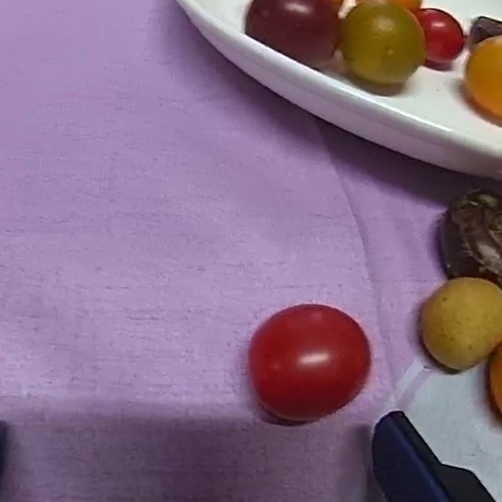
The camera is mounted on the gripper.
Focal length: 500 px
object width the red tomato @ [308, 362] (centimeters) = 3.1
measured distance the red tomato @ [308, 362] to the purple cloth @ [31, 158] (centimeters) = 11.6
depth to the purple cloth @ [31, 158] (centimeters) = 16.4
